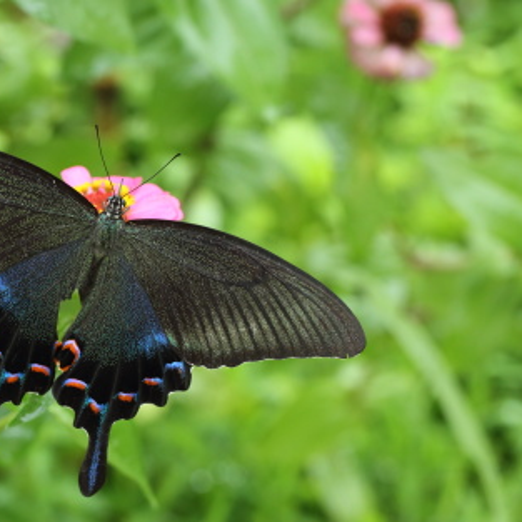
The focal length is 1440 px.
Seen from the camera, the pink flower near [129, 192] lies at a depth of 29.0 cm.
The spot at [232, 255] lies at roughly 26.7 cm from the camera.
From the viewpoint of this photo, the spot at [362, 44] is 42.9 cm away.
